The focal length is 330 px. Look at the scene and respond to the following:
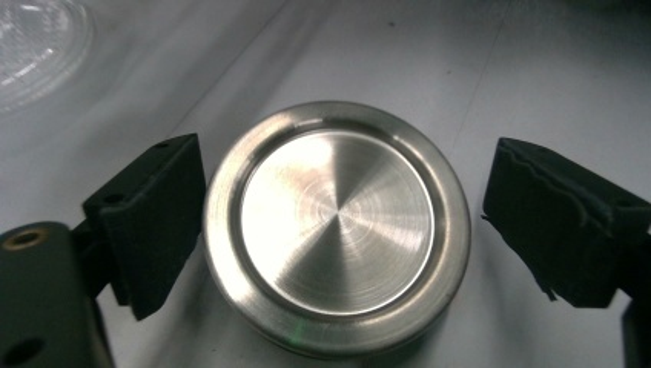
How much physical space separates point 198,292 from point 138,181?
43mm

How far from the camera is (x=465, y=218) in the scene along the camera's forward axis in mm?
91

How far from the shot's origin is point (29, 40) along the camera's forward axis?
0.436 ft

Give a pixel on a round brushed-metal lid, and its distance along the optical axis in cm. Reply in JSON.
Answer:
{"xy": [338, 226], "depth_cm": 9.0}

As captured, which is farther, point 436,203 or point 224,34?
point 224,34

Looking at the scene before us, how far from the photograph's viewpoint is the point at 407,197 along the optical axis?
9.4 cm

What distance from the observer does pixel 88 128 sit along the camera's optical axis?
0.118 m

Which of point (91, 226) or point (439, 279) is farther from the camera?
point (439, 279)

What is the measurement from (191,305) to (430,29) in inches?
5.80

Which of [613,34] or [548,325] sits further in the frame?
[613,34]

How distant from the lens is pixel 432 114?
0.130m

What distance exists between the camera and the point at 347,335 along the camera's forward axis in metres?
0.078

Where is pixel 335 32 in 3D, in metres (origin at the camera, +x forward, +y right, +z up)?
(0.146, 0.004, 0.067)

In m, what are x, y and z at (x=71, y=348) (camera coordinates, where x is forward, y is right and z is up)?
(0.042, -0.032, -0.021)

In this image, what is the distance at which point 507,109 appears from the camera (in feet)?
0.439

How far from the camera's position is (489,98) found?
0.445ft

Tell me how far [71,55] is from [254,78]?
0.240 ft
